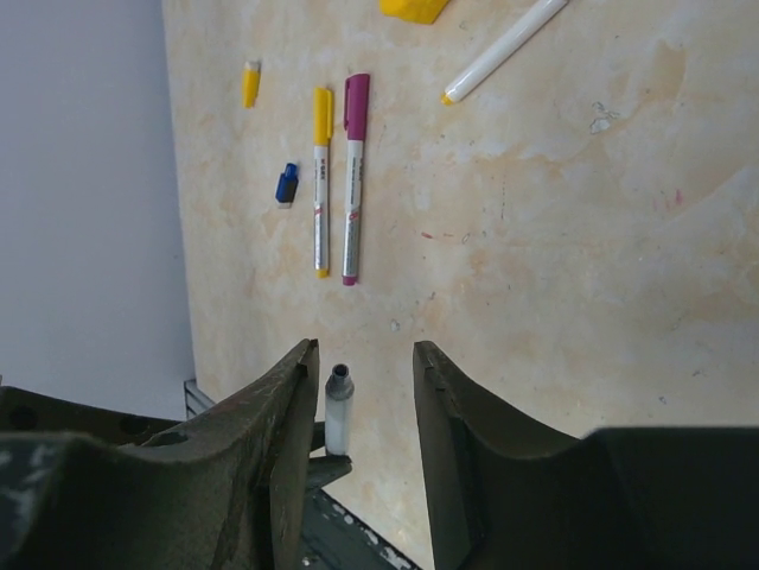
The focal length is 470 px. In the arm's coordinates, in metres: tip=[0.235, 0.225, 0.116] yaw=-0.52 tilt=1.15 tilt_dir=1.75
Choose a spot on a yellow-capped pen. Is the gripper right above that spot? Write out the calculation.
Yellow-capped pen: pixel (323, 95)
Going straight down, the gripper lands at: (558, 322)
Error right in the picture ≈ -0.183 m
Error up in the picture ≈ 0.140 m
Picture right, in the arm's axes = (cos(yaw), sin(yaw)) = (cos(-0.52), sin(-0.52)) = (0.868, -0.497)
Picture up, in the arm's axes = (-sin(yaw), cos(yaw)) = (0.497, 0.868)
Move = error right × picture right + error up × picture up = -0.183 × (0.868, -0.497) + 0.140 × (0.497, 0.868) = (-0.089, 0.212) m
Target = tip + move = (0.235, 0.225) + (-0.089, 0.212) = (0.146, 0.437) m
Distance to move = √((-0.089)² + 0.212²) = 0.230 m
Lined up (within 0.02 m)? 0.230 ≥ 0.02, so no
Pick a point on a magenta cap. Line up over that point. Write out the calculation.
Magenta cap: pixel (357, 83)
Going straight down, the gripper lands at: (558, 322)
Error right in the picture ≈ -0.138 m
Error up in the picture ≈ 0.136 m
Picture right, in the arm's axes = (cos(yaw), sin(yaw)) = (cos(-0.52), sin(-0.52)) = (0.868, -0.497)
Picture up, in the arm's axes = (-sin(yaw), cos(yaw)) = (0.497, 0.868)
Move = error right × picture right + error up × picture up = -0.138 × (0.868, -0.497) + 0.136 × (0.497, 0.868) = (-0.052, 0.187) m
Target = tip + move = (0.235, 0.225) + (-0.052, 0.187) = (0.183, 0.412) m
Distance to move = √((-0.052)² + 0.187²) = 0.194 m
Lined up before the move (within 0.02 m)? 0.194 ≥ 0.02, so no
